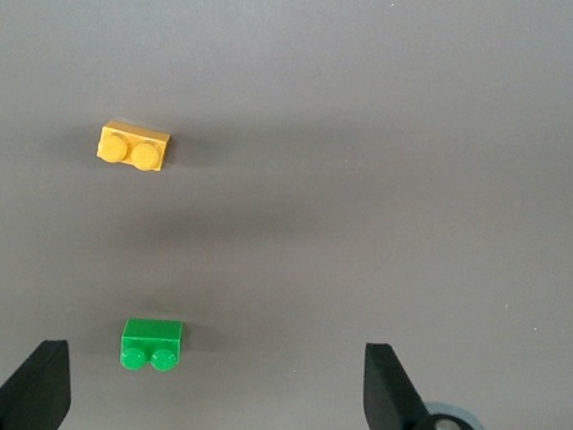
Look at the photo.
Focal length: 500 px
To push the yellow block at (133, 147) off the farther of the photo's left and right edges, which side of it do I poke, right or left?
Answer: left
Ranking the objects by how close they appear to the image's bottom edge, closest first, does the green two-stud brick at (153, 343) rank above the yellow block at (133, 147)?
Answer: yes
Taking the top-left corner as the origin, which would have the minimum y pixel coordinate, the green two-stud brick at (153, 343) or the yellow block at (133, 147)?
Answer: the yellow block
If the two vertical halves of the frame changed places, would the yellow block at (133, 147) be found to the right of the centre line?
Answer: yes
